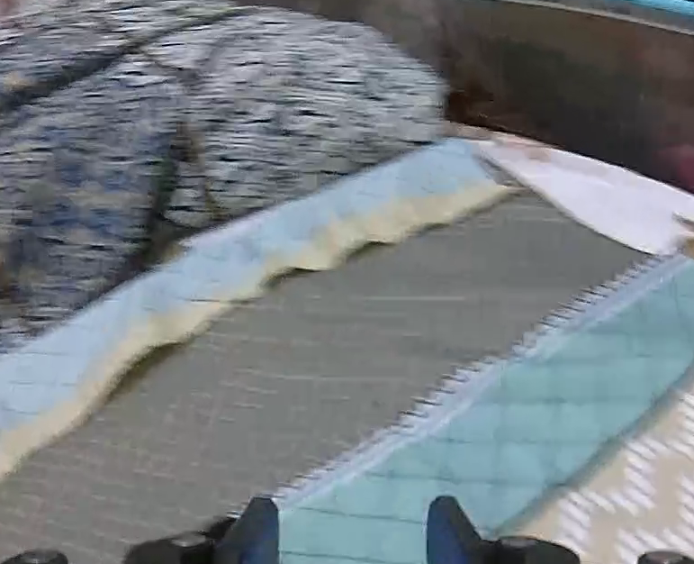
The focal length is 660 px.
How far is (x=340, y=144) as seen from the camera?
52.1 centimetres

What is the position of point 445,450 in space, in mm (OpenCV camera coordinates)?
(45, 77, 297)

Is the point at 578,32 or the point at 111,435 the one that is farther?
the point at 578,32

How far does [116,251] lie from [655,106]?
432mm

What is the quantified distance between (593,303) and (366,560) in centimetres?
19.0

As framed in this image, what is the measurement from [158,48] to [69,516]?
1.336ft

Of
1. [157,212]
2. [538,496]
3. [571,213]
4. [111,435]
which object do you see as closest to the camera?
[538,496]

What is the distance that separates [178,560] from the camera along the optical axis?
83 millimetres

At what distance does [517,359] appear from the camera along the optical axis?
13.04 inches

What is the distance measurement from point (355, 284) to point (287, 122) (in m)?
0.170

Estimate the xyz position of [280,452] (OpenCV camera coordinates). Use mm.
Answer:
(-33, 83, 319)

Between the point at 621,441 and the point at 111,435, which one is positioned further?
the point at 111,435

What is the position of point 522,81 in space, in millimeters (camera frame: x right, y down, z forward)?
(162, -189, 590)

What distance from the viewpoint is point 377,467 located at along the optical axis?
0.979 feet

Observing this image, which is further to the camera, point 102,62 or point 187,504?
point 102,62

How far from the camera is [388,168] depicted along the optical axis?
0.505m

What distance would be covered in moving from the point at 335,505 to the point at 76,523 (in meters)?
0.136

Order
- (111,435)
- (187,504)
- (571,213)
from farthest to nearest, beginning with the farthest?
(571,213), (111,435), (187,504)

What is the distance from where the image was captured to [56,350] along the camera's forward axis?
1.344 feet

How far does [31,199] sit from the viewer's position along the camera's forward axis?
459 mm

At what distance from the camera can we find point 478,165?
0.502 metres

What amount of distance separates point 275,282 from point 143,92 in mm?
211

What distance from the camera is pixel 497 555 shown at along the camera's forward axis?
0.091 m
